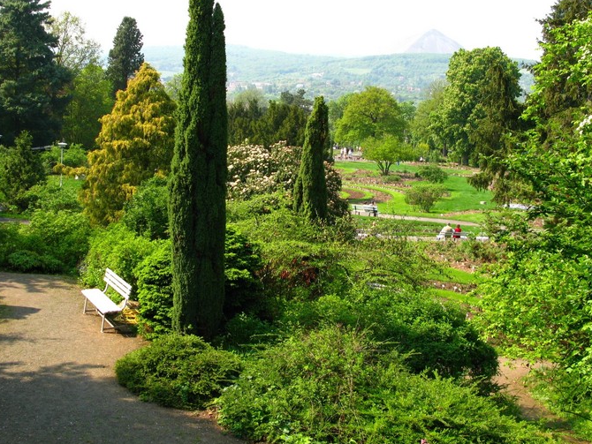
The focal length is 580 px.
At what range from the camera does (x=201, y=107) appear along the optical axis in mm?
10880

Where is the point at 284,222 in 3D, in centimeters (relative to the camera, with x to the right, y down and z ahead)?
(-29, -2, 1474)

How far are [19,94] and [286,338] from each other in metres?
37.1

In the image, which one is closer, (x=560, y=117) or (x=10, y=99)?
(x=560, y=117)

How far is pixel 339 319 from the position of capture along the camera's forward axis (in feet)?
34.8

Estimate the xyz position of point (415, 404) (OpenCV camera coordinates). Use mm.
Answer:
(1487, 2265, 7447)

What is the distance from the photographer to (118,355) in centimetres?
1033

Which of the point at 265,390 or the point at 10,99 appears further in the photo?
the point at 10,99

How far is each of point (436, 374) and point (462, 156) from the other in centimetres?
6183

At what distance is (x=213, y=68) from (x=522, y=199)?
724cm

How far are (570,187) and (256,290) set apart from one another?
6.35 meters

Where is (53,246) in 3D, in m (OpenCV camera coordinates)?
(-7.02, 0.70, 16.57)

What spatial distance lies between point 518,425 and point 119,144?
46.8 ft

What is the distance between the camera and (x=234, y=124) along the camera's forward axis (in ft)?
149

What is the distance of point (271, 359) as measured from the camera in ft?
28.5

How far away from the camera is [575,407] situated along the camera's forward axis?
9.74 meters

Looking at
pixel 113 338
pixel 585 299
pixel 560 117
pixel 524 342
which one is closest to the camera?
pixel 585 299

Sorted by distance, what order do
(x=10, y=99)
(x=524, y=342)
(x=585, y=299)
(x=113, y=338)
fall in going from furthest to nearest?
(x=10, y=99)
(x=113, y=338)
(x=524, y=342)
(x=585, y=299)

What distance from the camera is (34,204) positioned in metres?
23.1

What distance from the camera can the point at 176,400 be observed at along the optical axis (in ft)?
28.3

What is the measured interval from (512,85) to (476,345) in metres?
25.0

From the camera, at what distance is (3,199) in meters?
25.0

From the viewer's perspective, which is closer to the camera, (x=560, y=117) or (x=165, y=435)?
(x=165, y=435)
